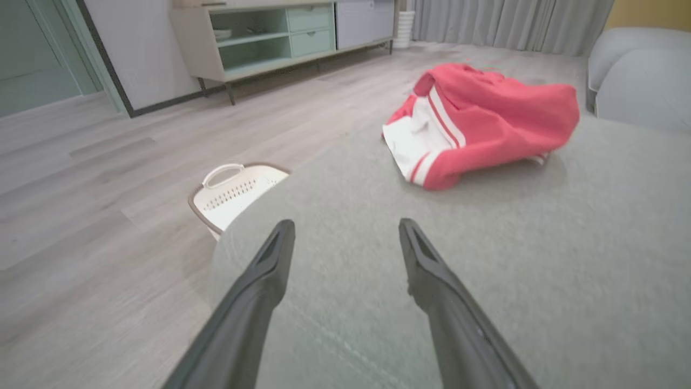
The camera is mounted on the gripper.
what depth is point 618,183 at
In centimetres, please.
22.2 cm.
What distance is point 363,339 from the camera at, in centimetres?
15.3 cm.
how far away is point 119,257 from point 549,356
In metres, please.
0.898 m.
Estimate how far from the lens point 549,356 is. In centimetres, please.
13.5 cm.
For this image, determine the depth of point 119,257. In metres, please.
0.683 m.
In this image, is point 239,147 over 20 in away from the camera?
Yes.
